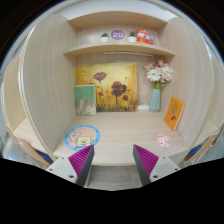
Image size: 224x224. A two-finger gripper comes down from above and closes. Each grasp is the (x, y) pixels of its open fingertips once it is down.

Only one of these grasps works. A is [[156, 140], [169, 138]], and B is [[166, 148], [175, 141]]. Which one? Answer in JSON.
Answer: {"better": "A", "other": "finger_hits_object"}

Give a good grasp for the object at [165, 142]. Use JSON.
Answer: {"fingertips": [[158, 143], [170, 141]]}

